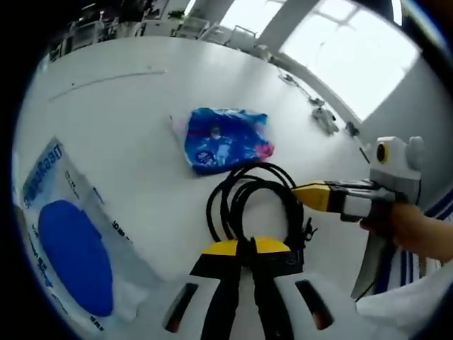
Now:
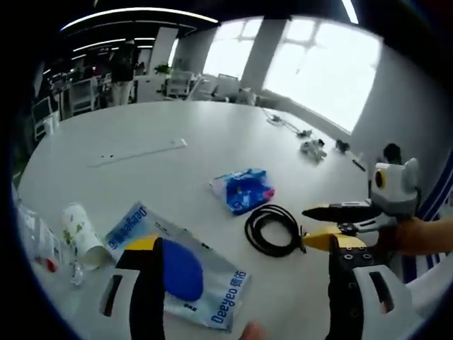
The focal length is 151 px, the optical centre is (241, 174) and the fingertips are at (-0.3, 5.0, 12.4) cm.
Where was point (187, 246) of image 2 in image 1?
[95, 221]
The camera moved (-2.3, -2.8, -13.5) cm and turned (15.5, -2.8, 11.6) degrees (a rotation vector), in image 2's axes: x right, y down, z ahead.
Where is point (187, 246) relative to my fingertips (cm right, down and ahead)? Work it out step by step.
Match in image 1: (95, 221)
Lens distortion: too large to triangulate
Estimated depth ~ 19.8 cm
Right of the camera ~ -8.0 cm
Down from the camera ~ 10.8 cm
From the fingertips = (right, down, depth) - fingertips = (-8.0, 10.8, 19.8) - (-0.3, 5.0, 12.4) = (-7.7, 5.8, 7.4) cm
Between the fingers? no
